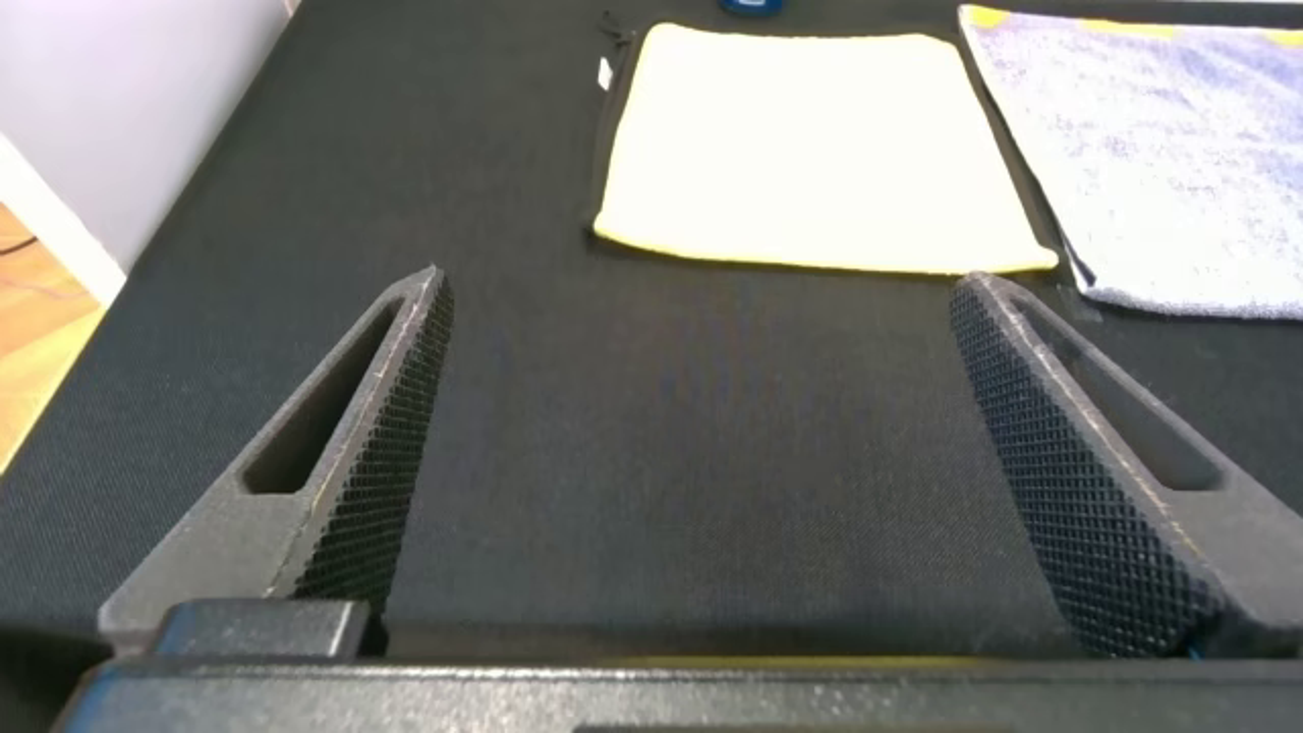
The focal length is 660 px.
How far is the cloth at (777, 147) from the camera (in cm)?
50.5
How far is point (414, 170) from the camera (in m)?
0.49
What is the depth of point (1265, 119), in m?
0.54
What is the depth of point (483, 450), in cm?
33.8
